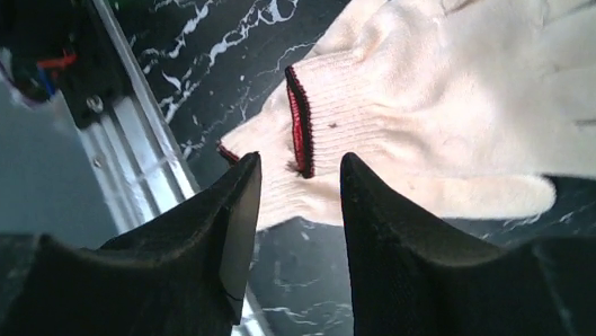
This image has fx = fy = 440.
Determine the left-right offset of the glove at <528, 81> from the fingertips. (in cm) Number only. Use signs: + is left. -> -12
Would the glove at <528, 81> remain out ahead of the end effector after it moves 14 centimetres forward? -> nope
